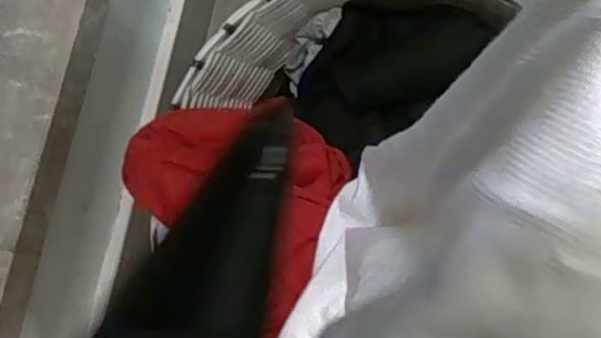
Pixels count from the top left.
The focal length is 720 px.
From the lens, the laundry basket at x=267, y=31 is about six hundred forty millimetres away.
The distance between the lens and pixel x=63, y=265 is seven hundred seventy-five millimetres.
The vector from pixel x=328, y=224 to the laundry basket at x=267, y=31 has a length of two hundred three millimetres.
